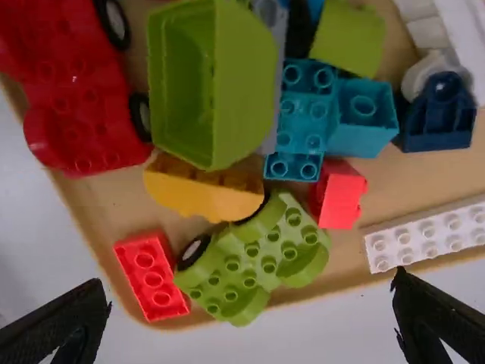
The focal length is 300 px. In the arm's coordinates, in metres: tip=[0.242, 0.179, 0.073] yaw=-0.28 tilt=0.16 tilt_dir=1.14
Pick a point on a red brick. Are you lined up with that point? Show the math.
Red brick: at (151, 276)
Spot straight below the gripper: (246, 210)
Gap right in the image: about -0.065 m
Gap up in the image: about -0.058 m
Image right, in the arm's axes = (cos(yaw), sin(yaw)) = (cos(-0.28), sin(-0.28)) = (0.961, -0.276)
Image up, in the arm's axes = (-sin(yaw), cos(yaw)) = (0.276, 0.961)
Move = gap right * image right + gap up * image up = -0.065 * (0.961, -0.276) + (-0.058) * (0.276, 0.961) = (-0.078, -0.038) m
New position = tip + move = (0.242, 0.179) + (-0.078, -0.038) = (0.164, 0.141) m
Distance to move = sqrt((-0.078)^2 + (-0.038)^2) = 0.087 m
Lined up (within 0.02 m)? 0.087 >= 0.02, so no
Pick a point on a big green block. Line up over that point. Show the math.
Big green block: at (242, 84)
Spot straight below the gripper: (246, 210)
Gap right in the image: about -0.002 m
Gap up in the image: about 0.064 m
Image right, in the arm's axes = (cos(yaw), sin(yaw)) = (cos(-0.28), sin(-0.28)) = (0.961, -0.276)
Image up, in the arm's axes = (-sin(yaw), cos(yaw)) = (0.276, 0.961)
Move = gap right * image right + gap up * image up = -0.002 * (0.961, -0.276) + 0.064 * (0.276, 0.961) = (0.016, 0.062) m
New position = tip + move = (0.242, 0.179) + (0.016, 0.062) = (0.258, 0.241) m
Distance to move = sqrt(0.016^2 + 0.062^2) = 0.064 m
Lined up before the move (within 0.02 m)? 0.064 >= 0.02, so no
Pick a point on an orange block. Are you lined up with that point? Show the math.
Orange block: at (201, 194)
Spot straight below the gripper: (246, 210)
Gap right in the image: about -0.025 m
Gap up in the image: about 0.010 m
Image right, in the arm's axes = (cos(yaw), sin(yaw)) = (cos(-0.28), sin(-0.28)) = (0.961, -0.276)
Image up, in the arm's axes = (-sin(yaw), cos(yaw)) = (0.276, 0.961)
Move = gap right * image right + gap up * image up = -0.025 * (0.961, -0.276) + 0.010 * (0.276, 0.961) = (-0.021, 0.017) m
New position = tip + move = (0.242, 0.179) + (-0.021, 0.017) = (0.221, 0.196) m
Distance to move = sqrt((-0.021)^2 + 0.017^2) = 0.027 m
Lined up (within 0.02 m)? 0.027 >= 0.02, so no
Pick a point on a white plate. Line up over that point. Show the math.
White plate: at (427, 231)
Spot straight below the gripper: (246, 210)
Gap right in the image: about 0.120 m
Gap up in the image: about -0.027 m
Image right, in the arm's axes = (cos(yaw), sin(yaw)) = (cos(-0.28), sin(-0.28)) = (0.961, -0.276)
Image up, in the arm's axes = (-sin(yaw), cos(yaw)) = (0.276, 0.961)
Move = gap right * image right + gap up * image up = 0.120 * (0.961, -0.276) + (-0.027) * (0.276, 0.961) = (0.108, -0.059) m
New position = tip + move = (0.242, 0.179) + (0.108, -0.059) = (0.350, 0.120) m
Distance to move = sqrt(0.108^2 + (-0.059)^2) = 0.123 m
Lined up before the move (within 0.02 m)? 0.123 >= 0.02, so no
